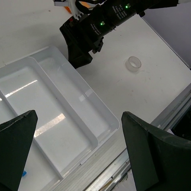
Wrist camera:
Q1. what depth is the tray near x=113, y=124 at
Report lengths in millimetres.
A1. 391

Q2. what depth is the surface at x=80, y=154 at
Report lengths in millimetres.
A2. 342

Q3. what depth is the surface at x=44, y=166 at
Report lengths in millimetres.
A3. 305

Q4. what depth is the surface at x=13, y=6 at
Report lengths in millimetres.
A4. 458

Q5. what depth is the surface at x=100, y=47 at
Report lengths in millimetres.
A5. 387

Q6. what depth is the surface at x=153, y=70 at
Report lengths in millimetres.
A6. 575

